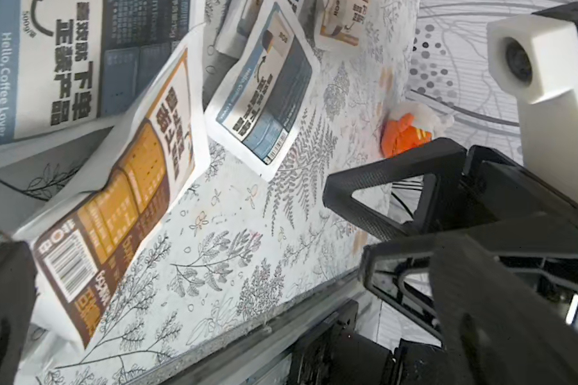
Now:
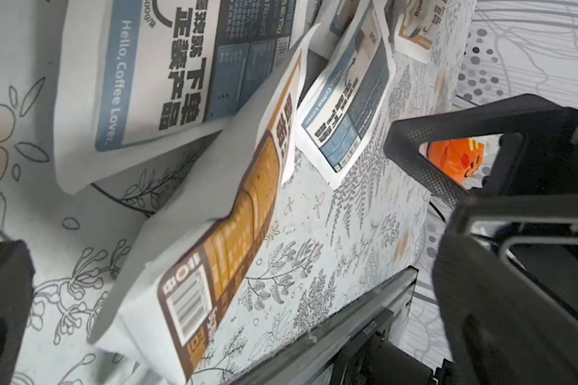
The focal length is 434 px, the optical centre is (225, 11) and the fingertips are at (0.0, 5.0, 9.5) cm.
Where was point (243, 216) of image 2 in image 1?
[117, 188]
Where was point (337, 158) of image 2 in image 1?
[264, 150]
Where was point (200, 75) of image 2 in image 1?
[88, 76]
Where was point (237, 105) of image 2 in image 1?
[130, 101]
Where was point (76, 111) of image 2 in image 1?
out of view
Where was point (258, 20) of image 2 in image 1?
[147, 27]
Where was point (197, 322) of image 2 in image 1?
[82, 281]
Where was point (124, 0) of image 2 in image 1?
[2, 16]
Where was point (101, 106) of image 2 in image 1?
out of view
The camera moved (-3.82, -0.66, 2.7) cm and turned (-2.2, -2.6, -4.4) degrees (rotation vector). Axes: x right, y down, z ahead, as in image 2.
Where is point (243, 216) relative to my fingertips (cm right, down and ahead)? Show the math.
In image 1: (117, 188)
Lens distortion: small
Without the rotation = (117, 188) rotated by (2.2, 2.6, 4.4) degrees = (127, 159)
Shift in x = 127 - 243 = -116 px
Pixels from centre = 127 - 225 = -98 px
Depth = (focal length * move right - pixels from centre * move ahead) / shift = (434 * (-3.82) - (-98) * 2.7) / (-116) = (-1657.88 - (-264.6)) / (-116) = -1393.28 / (-116) = 12.0 cm
Right of the camera ≈ 0.5 cm
Down from the camera ≈ 5.4 cm
Offset = (right, down, depth) - fingertips = (0.5, 5.4, 12.0) - (0.0, 5.0, 9.5) = (0.5, 0.4, 2.5) cm
Between the fingers? no
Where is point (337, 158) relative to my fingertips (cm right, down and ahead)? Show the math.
In image 1: (264, 150)
Lens distortion: small
Without the rotation = (264, 150) rotated by (2.2, 2.6, 4.4) degrees = (273, 136)
Shift in x = 273 - 337 = -64 px
Pixels from centre = 273 - 225 = 48 px
Depth = (focal length * move right - pixels from centre * move ahead) / shift = (434 * (-3.82) - 48 * 2.7) / (-64) = (-1657.88 - 129.6) / (-64) = -1787.48 / (-64) = 27.9 cm
Right of the camera ≈ 7.2 cm
Down from the camera ≈ 8.9 cm
Offset = (right, down, depth) - fingertips = (7.2, 8.9, 27.9) - (0.0, 5.0, 9.5) = (7.2, 3.9, 18.4) cm
Between the fingers? no
